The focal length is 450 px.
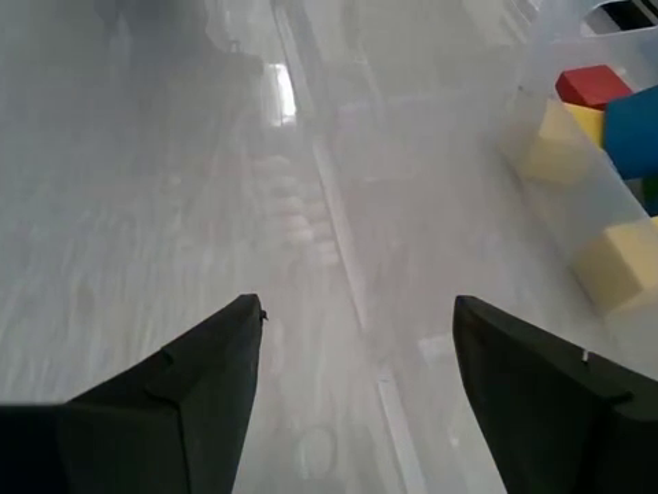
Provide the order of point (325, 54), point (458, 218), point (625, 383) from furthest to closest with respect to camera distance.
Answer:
point (325, 54)
point (458, 218)
point (625, 383)

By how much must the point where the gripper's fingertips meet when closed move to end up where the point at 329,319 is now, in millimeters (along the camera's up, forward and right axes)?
(-16, 100, -6)

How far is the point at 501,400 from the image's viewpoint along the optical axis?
0.086 metres

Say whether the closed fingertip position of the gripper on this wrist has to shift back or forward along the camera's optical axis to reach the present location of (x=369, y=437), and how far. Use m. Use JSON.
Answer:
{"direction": "forward", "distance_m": 0.075}

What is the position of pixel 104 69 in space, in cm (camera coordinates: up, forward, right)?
(12.1, 29.4, -15.3)

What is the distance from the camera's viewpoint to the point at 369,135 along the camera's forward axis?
0.891ft

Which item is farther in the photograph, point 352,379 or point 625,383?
point 352,379

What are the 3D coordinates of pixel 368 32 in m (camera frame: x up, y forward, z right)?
(0.158, 0.326, 0.028)

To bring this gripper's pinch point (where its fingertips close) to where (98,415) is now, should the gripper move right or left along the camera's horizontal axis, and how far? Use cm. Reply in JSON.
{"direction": "left", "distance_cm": 2.7}

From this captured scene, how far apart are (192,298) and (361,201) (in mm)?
103

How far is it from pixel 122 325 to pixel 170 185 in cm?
8.3

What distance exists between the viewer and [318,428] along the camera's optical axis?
185mm

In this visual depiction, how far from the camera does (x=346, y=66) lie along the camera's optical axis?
0.305 meters

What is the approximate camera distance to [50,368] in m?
0.191

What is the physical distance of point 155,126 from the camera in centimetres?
26.9

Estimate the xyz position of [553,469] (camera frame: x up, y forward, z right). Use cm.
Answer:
(-3.5, 7.1, 3.5)

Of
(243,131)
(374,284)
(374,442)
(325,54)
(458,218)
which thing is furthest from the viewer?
(325,54)

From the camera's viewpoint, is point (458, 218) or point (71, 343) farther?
point (458, 218)

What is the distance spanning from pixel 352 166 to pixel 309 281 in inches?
3.09

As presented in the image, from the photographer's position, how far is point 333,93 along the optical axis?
0.289 m

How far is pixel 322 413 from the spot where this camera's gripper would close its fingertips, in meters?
0.095

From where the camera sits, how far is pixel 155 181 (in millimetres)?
247

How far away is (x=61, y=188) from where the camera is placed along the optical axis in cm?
24.1

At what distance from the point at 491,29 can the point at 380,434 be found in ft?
0.980

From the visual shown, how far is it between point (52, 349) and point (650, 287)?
257 mm

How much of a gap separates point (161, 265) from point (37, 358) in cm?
6.8

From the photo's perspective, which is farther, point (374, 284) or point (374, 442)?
point (374, 284)
